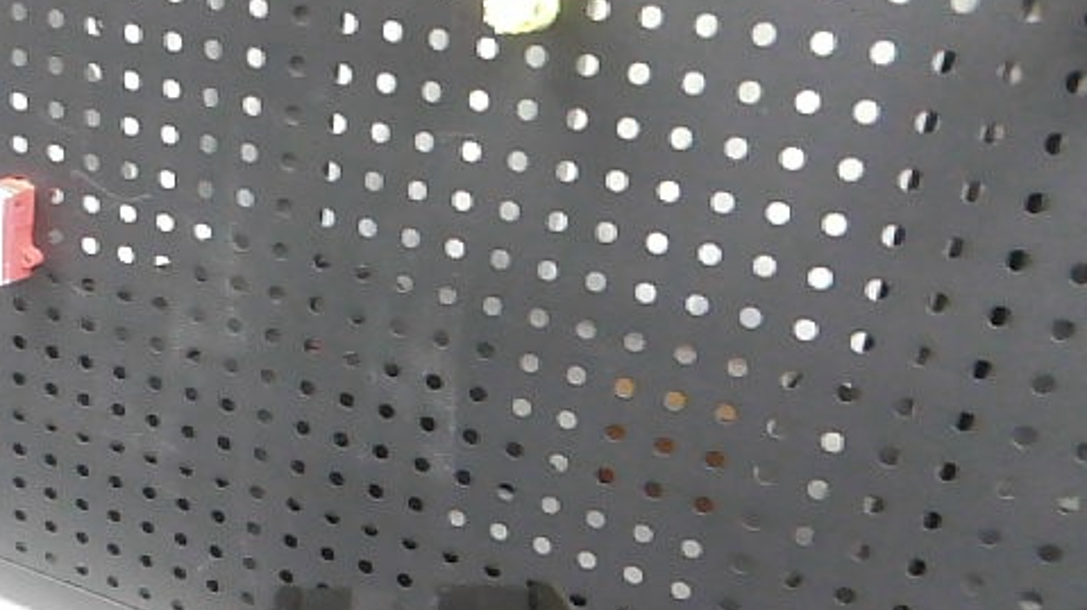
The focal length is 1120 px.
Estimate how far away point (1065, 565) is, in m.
0.321
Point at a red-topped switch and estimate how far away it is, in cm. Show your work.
Position in the image: (10, 257)
Edges: (7, 178), (7, 282)
Apparent size = 282 - 178 = 104 px
True size ≈ 3.8 cm
Depth = focal length · true size / apparent size = 1120 · 3.8 / 104 = 40.9 cm
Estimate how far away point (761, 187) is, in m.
0.321
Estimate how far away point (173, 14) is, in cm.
37.5
